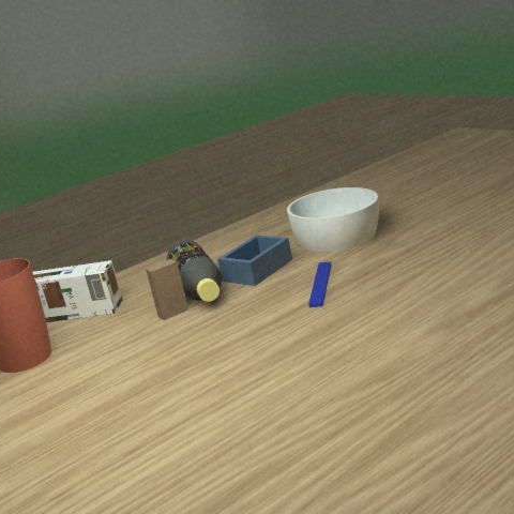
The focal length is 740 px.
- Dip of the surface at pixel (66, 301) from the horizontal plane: 90 deg
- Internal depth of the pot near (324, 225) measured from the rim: 57 mm
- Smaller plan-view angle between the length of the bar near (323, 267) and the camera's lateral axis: 80 deg
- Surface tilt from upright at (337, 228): 6 deg
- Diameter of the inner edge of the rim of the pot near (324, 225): 140 mm
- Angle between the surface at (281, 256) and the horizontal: 90 deg
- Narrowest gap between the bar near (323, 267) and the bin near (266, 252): 58 mm
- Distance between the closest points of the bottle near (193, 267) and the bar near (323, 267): 129 mm
